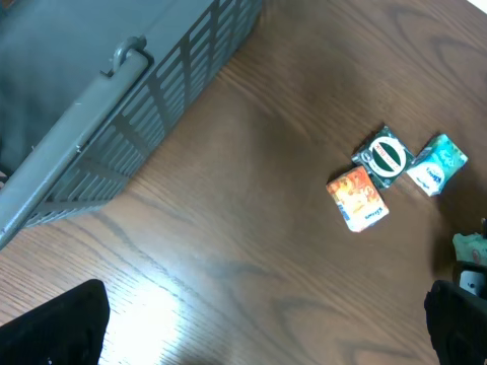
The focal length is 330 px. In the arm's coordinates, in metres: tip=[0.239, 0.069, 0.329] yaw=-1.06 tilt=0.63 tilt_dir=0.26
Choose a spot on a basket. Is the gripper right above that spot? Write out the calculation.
Basket: at (5, 193)
Going straight down, the gripper lands at: (218, 247)
Gap right in the image ≈ -0.116 m
Gap up in the image ≈ 0.038 m
Image right, in the arm's axes = (cos(yaw), sin(yaw)) = (cos(-1.06), sin(-1.06)) = (0.489, -0.872)
Image up, in the arm's axes = (-sin(yaw), cos(yaw)) = (0.872, 0.489)
Move = gap right · image right + gap up · image up = -0.116 · (0.489, -0.872) + 0.038 · (0.872, 0.489) = (-0.024, 0.120) m
Target = tip + move = (0.239, 0.069) + (-0.024, 0.120) = (0.215, 0.189) m
Length of the move = √((-0.024)² + 0.120²) = 0.122 m
Lined up (within 0.02 m)? 0.122 ≥ 0.02, so no
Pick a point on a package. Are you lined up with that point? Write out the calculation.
Package: at (353, 191)
Going straight down, the gripper lands at: (218, 247)
Gap right in the image ≈ 0.171 m
Gap up in the image ≈ 0.073 m
Image right, in the arm's axes = (cos(yaw), sin(yaw)) = (cos(-1.06), sin(-1.06)) = (0.489, -0.872)
Image up, in the arm's axes = (-sin(yaw), cos(yaw)) = (0.872, 0.489)
Move = gap right · image right + gap up · image up = 0.171 · (0.489, -0.872) + 0.073 · (0.872, 0.489) = (0.147, -0.113) m
Target = tip + move = (0.239, 0.069) + (0.147, -0.113) = (0.386, -0.044) m
Length of the move = √(0.147² + (-0.113)²) = 0.185 m
Lined up (within 0.02 m)? 0.185 ≥ 0.02, so no
